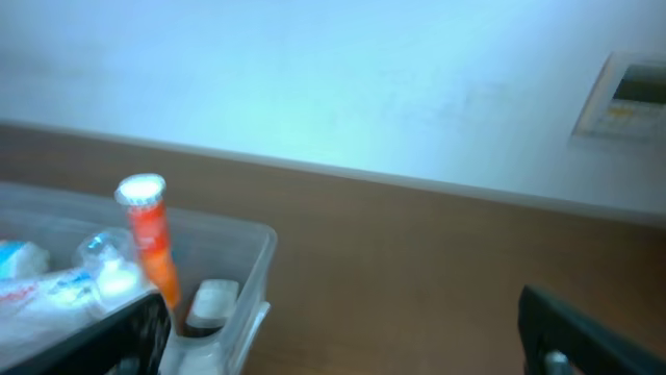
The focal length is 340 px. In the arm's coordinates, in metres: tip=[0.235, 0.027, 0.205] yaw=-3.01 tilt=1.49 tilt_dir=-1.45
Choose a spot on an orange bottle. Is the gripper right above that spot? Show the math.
Orange bottle: at (149, 239)
Spot straight below the gripper: below the image
Offset right in the image ≈ -0.146 m
Offset up in the image ≈ 0.165 m
Image right, in the arm's axes = (cos(yaw), sin(yaw)) = (cos(-3.01), sin(-3.01)) = (-0.991, -0.131)
Image up, in the arm's axes = (-sin(yaw), cos(yaw)) = (0.131, -0.991)
Move = offset right × image right + offset up × image up = -0.146 × (-0.991, -0.131) + 0.165 × (0.131, -0.991) = (0.166, -0.144) m
Goal = tip + move = (0.235, 0.027) + (0.166, -0.144) = (0.401, -0.117) m
Distance to move = √(0.166² + (-0.144)²) = 0.220 m
Lined up (within 0.02 m)? 0.220 ≥ 0.02, so no
